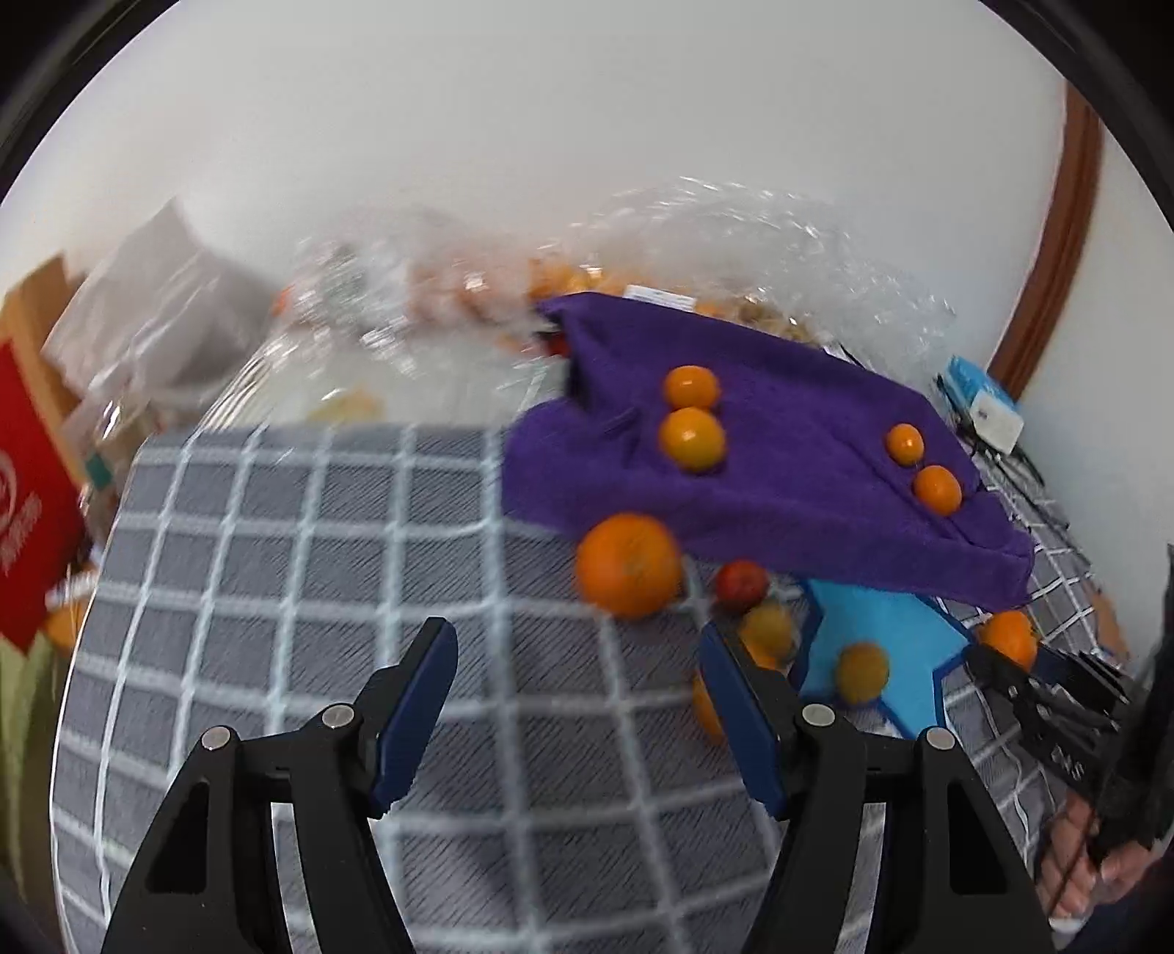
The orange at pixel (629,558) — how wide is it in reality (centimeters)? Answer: approx. 4.0cm
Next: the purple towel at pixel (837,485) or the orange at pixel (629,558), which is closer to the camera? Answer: the orange
